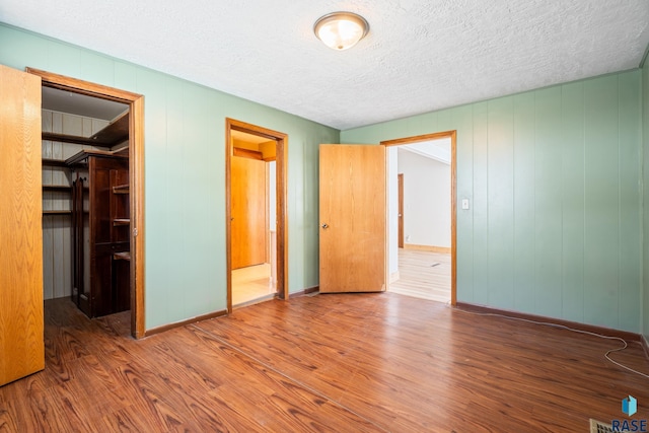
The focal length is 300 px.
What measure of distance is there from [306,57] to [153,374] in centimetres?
265

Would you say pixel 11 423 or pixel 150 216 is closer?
pixel 11 423

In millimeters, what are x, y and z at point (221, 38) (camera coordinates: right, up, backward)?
(-752, 1304, -2160)

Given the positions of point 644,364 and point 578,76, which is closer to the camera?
point 644,364

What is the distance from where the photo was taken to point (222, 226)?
3193 millimetres

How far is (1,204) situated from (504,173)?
4.25m

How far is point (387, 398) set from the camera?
70.7 inches

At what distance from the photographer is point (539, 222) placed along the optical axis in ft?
9.95

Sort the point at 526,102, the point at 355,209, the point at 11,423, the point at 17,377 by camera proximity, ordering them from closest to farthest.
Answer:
the point at 11,423 < the point at 17,377 < the point at 526,102 < the point at 355,209

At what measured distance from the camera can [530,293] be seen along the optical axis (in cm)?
308

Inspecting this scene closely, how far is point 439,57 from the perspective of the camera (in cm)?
242

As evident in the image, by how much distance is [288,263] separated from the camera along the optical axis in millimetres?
3912

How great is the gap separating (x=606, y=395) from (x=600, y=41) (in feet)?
7.97

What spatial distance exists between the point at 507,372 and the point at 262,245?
4904mm

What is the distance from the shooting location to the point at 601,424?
1.56 metres

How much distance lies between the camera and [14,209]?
6.30 feet

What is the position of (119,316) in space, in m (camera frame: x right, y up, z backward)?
(-2.21, -1.08, -3.19)

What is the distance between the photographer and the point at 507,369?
2.12 metres

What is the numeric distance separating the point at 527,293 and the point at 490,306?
40 cm

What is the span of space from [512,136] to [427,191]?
5139mm

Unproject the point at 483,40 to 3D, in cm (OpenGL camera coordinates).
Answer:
(116, 129, -217)

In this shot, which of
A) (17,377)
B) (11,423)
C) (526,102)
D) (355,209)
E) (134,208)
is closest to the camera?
(11,423)

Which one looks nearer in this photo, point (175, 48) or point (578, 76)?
point (175, 48)
